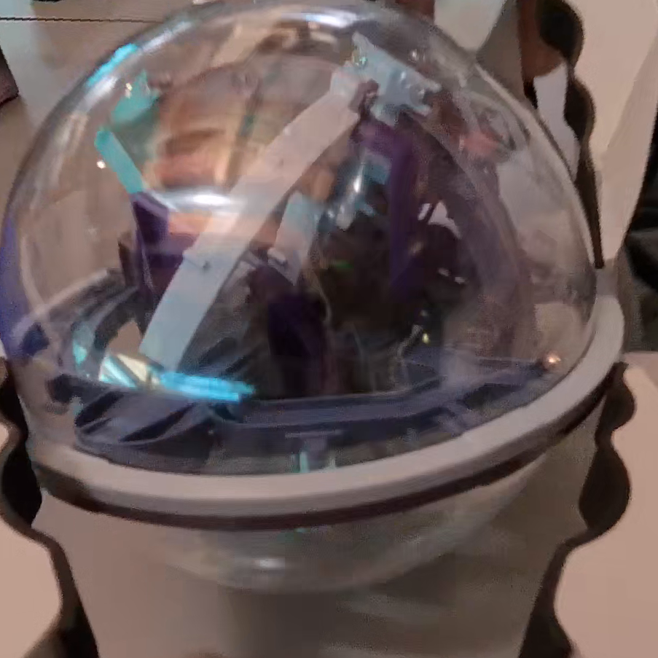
Is the distance from the camera to the spot at pixel (201, 641) smaller than the distance from the camera to the spot at pixel (494, 442)?
No
How much distance separates the camera from the spot at pixel (239, 549)? Answer in a sentence.
The distance from the camera to the spot at pixel (239, 549) is 11.3cm.
What distance separates the spot at pixel (259, 228) from the camera? Answer in a sentence.
The z-distance from the camera to the spot at pixel (259, 228) is 10.7cm.
distance from camera to the spot at pixel (204, 71)? Answer in a sentence.
From where the picture was taken, the spot at pixel (204, 71) is about 12.2cm away.
How far is the spot at pixel (175, 397) from me, looking through this camera? Answer in a sentence.
The spot at pixel (175, 397) is at a depth of 10.2cm.
